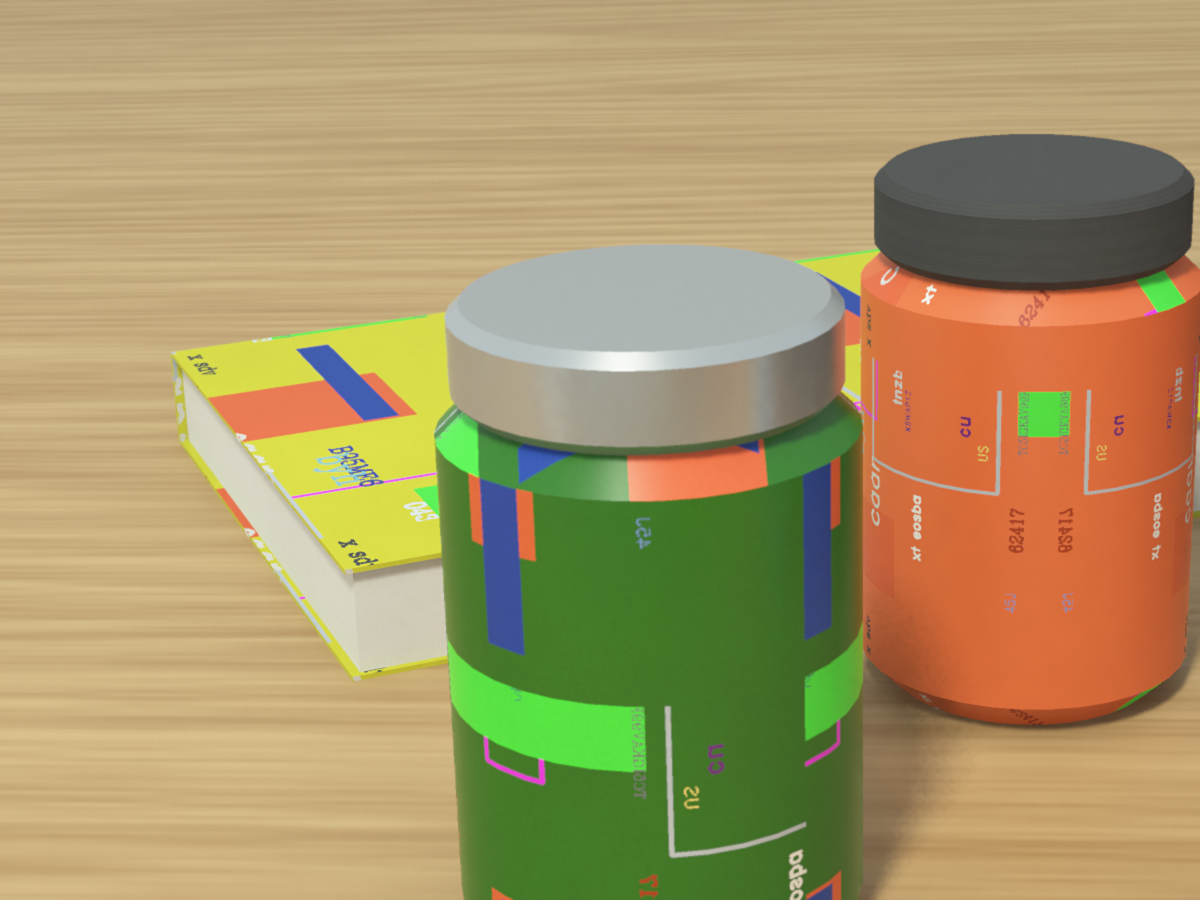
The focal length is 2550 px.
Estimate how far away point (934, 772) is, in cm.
44.9
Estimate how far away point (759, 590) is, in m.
0.36
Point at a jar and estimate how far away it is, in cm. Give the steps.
Location: (653, 579)
Edge pixels: (442, 572), (862, 572)
Size in the image = 862 - 442 = 420 px
Real size: about 6.2 cm
Distance = focal length * real size / size in the image = 2550 * 6.2 / 420 = 37.6 cm
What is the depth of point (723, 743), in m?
0.36
